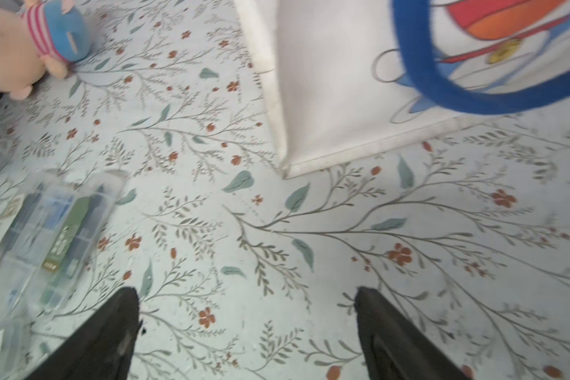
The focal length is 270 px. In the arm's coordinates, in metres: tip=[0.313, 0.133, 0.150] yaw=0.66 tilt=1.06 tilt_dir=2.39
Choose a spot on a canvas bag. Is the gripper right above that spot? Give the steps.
Canvas bag: pixel (402, 17)
Going straight down, the gripper lands at: (298, 323)
Offset right in the picture ≈ 0.080 m
Offset up in the picture ≈ 0.120 m
Picture right, in the arm's axes = (cos(yaw), sin(yaw)) = (cos(0.66), sin(0.66)) = (0.790, 0.613)
Picture up, in the arm's axes = (-sin(yaw), cos(yaw)) = (-0.613, 0.790)
Move = offset right × picture right + offset up × picture up = 0.080 × (0.790, 0.613) + 0.120 × (-0.613, 0.790) = (-0.010, 0.144) m
New position = tip + move = (0.313, 0.133) + (-0.010, 0.144) = (0.303, 0.277) m
Distance to move = √((-0.010)² + 0.144²) = 0.144 m
Lined up (within 0.02 m)? 0.144 ≥ 0.02, so no
